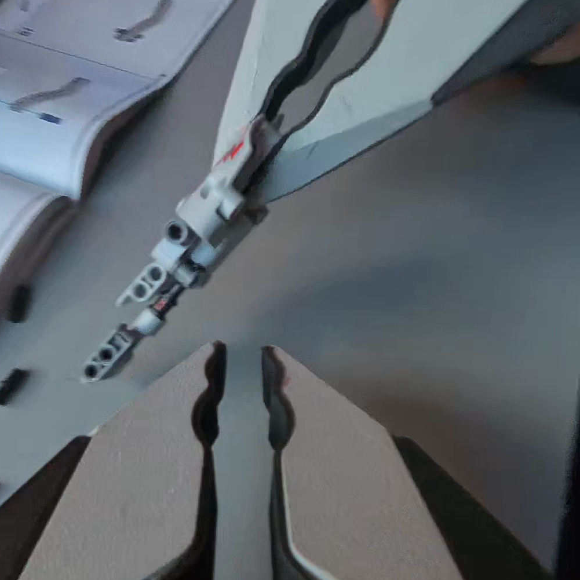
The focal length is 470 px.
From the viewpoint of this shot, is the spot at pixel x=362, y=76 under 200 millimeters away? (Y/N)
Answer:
Y
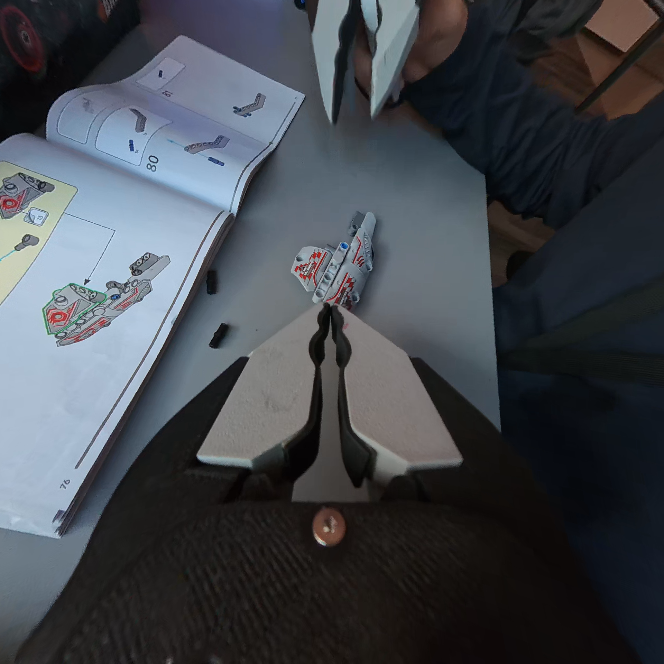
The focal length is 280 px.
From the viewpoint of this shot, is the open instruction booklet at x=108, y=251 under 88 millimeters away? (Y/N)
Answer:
N
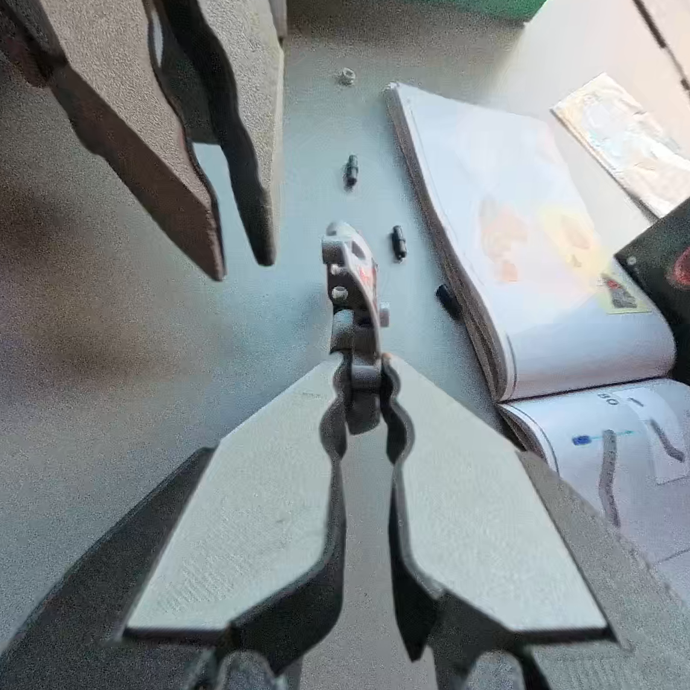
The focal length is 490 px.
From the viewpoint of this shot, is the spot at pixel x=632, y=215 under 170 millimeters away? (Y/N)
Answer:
N
